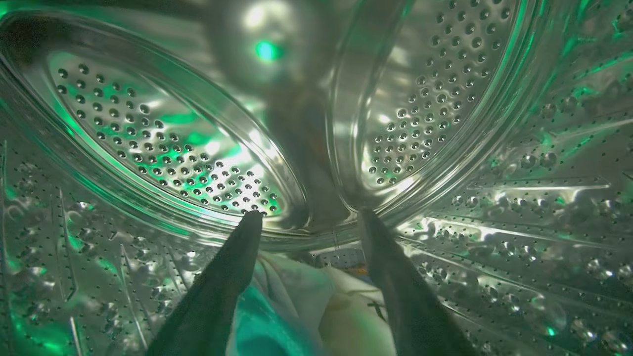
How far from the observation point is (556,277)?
0.148m

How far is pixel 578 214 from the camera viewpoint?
0.151m
